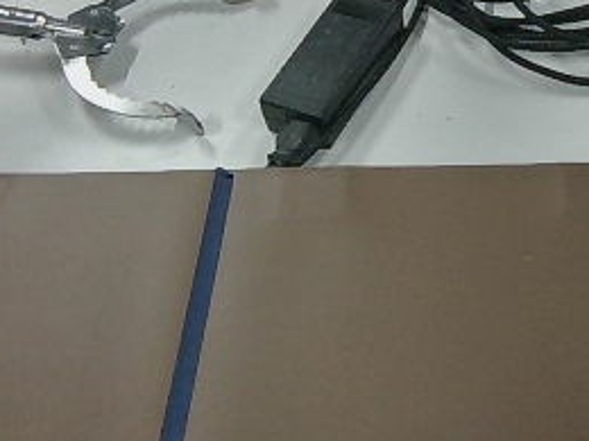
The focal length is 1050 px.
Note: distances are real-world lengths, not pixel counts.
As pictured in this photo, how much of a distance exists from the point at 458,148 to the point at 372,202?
12.8 cm

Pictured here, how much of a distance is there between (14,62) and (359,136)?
25.5 cm

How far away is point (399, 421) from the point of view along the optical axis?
0.43 meters

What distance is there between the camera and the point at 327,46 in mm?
642

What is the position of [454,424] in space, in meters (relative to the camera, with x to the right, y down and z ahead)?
(0.064, 0.081, 0.428)

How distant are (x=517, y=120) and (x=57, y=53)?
0.32 meters

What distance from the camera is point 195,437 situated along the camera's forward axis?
0.45 meters

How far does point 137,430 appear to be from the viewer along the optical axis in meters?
0.46

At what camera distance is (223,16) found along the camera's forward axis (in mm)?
721

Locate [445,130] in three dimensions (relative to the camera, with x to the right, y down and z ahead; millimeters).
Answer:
(89, -53, 620)

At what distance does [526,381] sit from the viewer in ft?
1.42

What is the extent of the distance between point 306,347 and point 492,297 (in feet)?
0.27

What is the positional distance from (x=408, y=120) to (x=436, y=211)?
15.1 centimetres

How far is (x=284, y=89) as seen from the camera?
2.052 feet

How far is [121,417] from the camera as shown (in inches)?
18.19

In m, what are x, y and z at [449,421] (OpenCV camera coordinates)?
(0.062, 0.081, 0.429)

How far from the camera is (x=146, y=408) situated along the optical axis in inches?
18.21

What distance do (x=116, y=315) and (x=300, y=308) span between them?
8.4 cm
